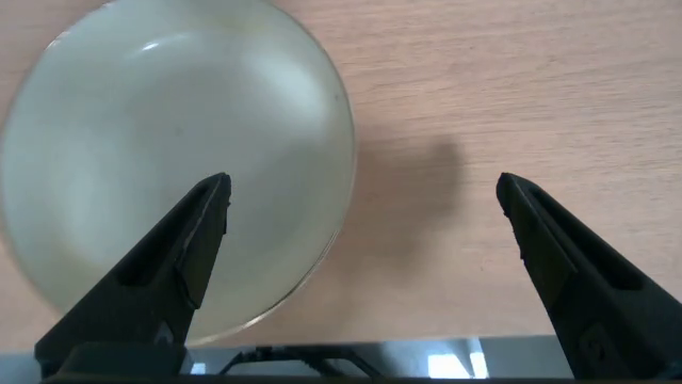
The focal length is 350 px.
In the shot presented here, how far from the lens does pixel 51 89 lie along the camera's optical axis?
178 millimetres

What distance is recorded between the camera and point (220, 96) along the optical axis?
17.1 centimetres

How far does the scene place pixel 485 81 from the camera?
163 mm

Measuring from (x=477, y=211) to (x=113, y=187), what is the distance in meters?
0.166

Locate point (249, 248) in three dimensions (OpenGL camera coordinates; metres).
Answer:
(-0.039, -0.025, -0.152)

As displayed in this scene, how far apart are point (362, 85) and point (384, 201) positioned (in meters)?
0.057

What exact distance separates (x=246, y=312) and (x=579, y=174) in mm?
152

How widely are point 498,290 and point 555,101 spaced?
0.089m

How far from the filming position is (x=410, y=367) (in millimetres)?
138

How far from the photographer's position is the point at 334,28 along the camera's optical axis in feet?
0.575

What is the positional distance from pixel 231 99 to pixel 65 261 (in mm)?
104

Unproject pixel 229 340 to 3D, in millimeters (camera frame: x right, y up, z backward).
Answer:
(-46, -63, -146)

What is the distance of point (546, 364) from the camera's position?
0.136m

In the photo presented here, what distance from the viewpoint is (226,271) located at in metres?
0.151

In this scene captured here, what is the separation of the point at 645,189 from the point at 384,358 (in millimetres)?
130

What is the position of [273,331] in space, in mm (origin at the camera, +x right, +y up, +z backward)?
(-27, -58, -144)

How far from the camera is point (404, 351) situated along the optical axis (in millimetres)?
140

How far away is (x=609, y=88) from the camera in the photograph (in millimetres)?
159
